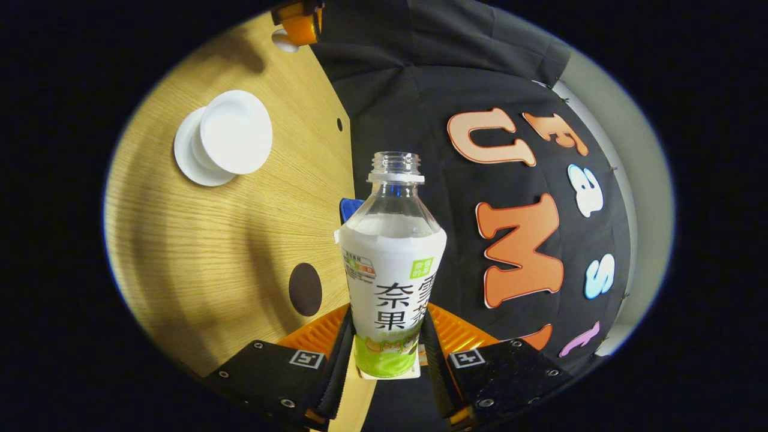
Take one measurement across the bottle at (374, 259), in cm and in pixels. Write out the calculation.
Actual span ≈ 4.7 cm
Edges: (341, 251), (435, 275)
Span in the image = √((435 - 341)² + (275 - 251)²) = 97 px
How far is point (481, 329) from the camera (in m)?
0.422
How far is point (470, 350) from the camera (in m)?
0.063
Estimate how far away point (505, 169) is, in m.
0.503
